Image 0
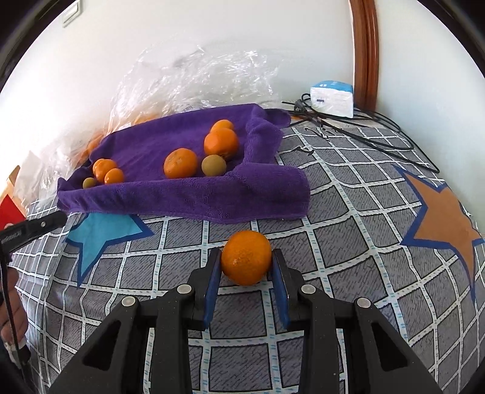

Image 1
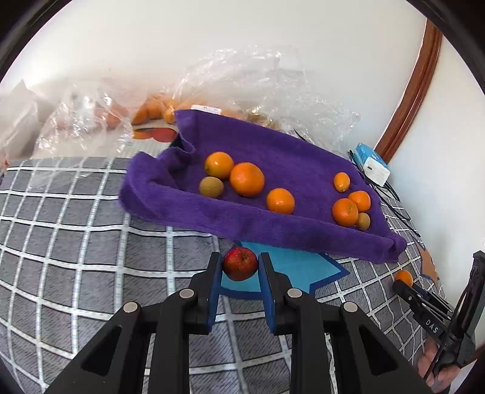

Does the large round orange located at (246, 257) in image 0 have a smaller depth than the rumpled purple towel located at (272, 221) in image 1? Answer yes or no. yes
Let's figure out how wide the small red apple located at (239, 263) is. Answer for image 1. 2.2 cm
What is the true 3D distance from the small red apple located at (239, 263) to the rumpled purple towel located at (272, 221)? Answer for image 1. 6.5 cm
